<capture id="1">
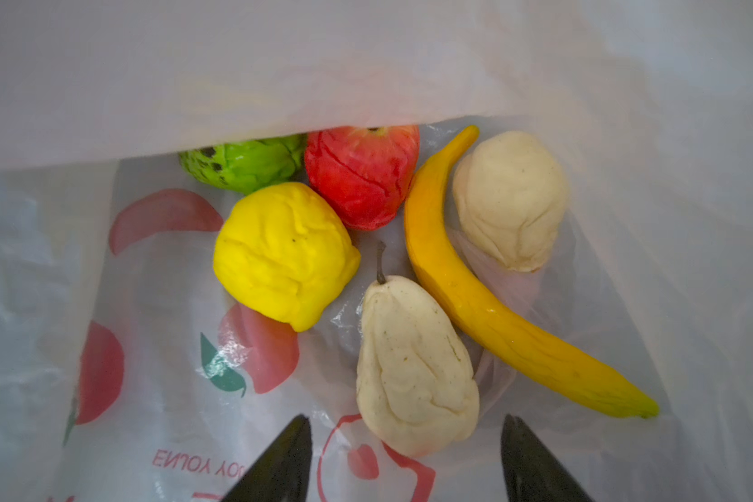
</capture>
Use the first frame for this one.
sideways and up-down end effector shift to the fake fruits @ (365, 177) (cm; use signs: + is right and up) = [-2, +5]
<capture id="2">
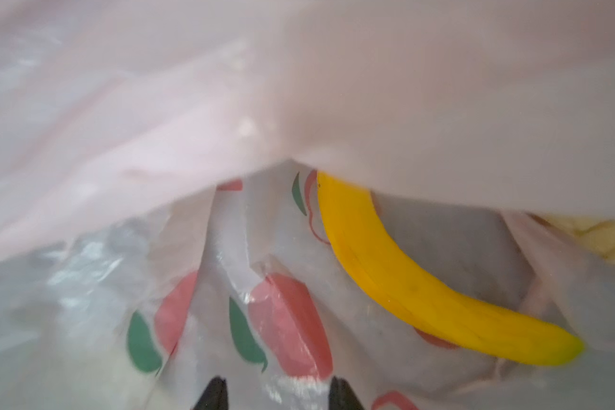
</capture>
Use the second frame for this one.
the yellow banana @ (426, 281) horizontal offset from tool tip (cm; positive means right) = +8
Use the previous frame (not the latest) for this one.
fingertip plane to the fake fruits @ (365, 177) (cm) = 9
